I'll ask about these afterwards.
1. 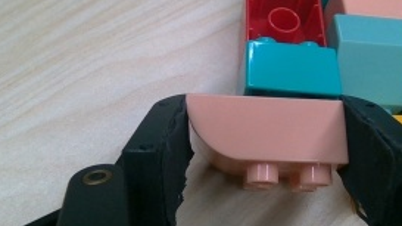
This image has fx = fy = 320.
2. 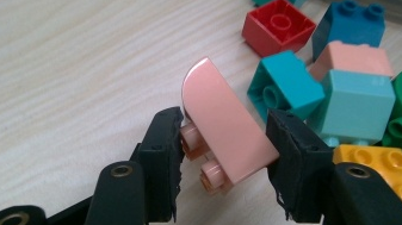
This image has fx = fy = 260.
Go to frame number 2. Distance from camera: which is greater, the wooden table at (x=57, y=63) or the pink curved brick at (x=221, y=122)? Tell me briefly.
The wooden table is deeper.

